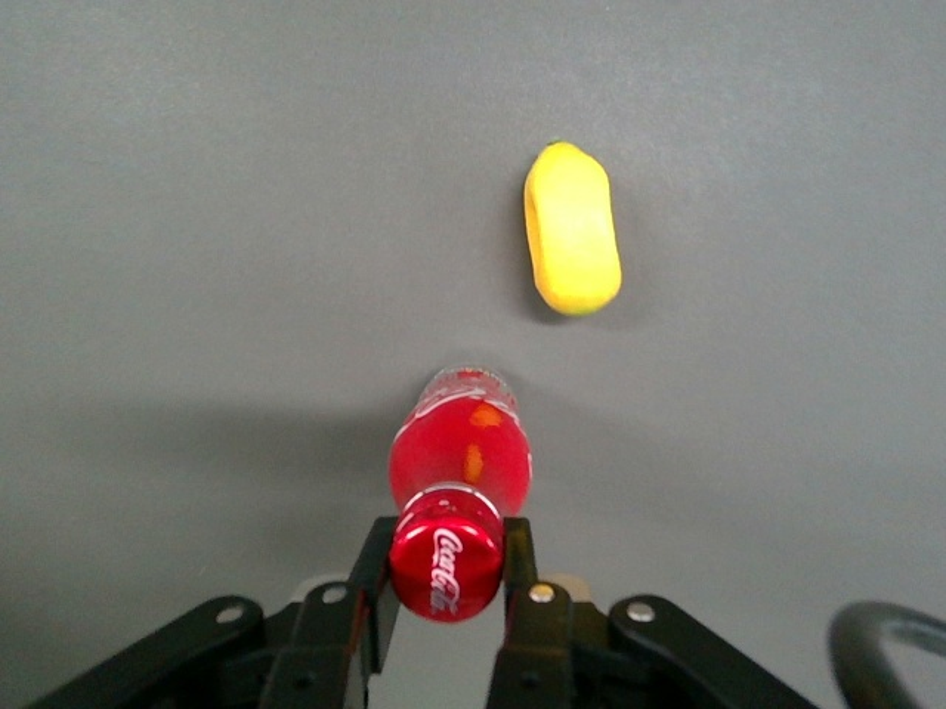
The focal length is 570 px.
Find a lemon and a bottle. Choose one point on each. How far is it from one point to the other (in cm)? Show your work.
Lemon: at (569, 222), depth ≈ 26.2 cm
Bottle: at (461, 458), depth ≈ 17.3 cm
Gap in the image plane ≈ 10.4 cm
Depth gap = 26.2 - 17.3 = 8.9 cm
Total distance = √(gap in the image plane² + depth gap²) = √(10.4² + 8.9²) = 13.7 cm
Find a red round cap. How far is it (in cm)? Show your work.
Location: (445, 554)
Opposite edges: (446, 483), (446, 621)
Span in pixels = 621 - 483 = 138 px
Actual span ≈ 3.2 cm
Depth = focal length · actual span / span in pixels = 570 · 3.2 / 138 = 13.2 cm
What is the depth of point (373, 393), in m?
0.325
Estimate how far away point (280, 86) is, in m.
0.297
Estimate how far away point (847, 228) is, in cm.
31.2
